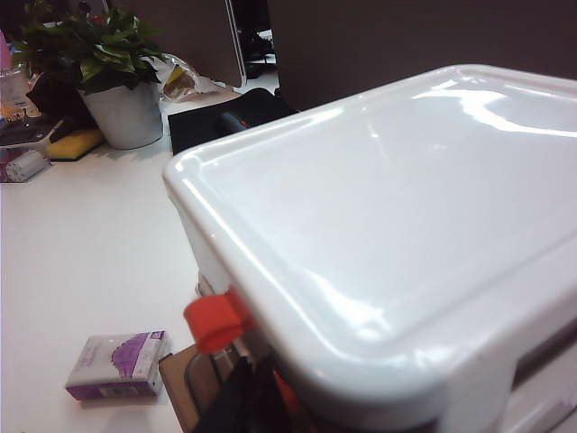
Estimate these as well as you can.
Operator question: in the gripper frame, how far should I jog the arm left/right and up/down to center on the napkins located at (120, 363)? 5.6 in left; 8.3 in down.
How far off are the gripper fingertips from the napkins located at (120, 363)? 12.0 in.
